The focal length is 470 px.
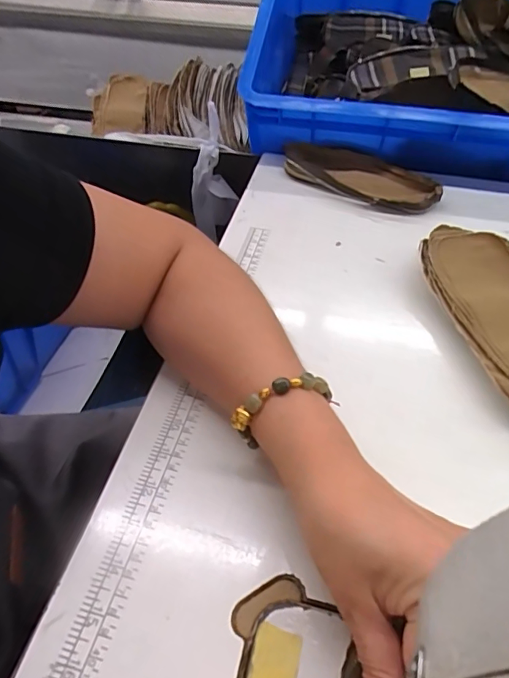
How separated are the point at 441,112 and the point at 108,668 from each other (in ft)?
1.907

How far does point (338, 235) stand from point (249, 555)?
1.104 feet

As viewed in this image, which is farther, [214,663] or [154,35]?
[154,35]

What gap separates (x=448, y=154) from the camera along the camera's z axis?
57.1 centimetres

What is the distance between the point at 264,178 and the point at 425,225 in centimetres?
19.9

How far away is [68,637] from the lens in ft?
0.831

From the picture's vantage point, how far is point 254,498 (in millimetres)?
308

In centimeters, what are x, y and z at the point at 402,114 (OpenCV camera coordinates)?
(16.8, -25.5, 53.7)

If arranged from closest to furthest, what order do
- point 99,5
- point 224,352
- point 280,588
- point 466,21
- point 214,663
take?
point 214,663
point 280,588
point 224,352
point 466,21
point 99,5

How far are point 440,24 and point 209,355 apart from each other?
2.168 feet

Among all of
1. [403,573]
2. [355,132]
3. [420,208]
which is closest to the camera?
[403,573]

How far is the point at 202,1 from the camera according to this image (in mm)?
845

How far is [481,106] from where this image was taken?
1.714ft

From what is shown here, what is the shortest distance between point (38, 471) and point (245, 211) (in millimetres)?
339

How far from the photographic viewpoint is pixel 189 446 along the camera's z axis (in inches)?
13.02

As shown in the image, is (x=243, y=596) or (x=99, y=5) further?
(x=99, y=5)

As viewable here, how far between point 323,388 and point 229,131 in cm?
50.3

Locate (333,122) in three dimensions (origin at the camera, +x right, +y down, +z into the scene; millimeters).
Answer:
(94, -258, 563)

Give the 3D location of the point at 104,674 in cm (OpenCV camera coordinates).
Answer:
(-7.7, 17.2, 24.2)

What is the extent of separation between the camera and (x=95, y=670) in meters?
0.243

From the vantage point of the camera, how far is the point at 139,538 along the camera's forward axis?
288 millimetres

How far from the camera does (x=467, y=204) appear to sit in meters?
0.540
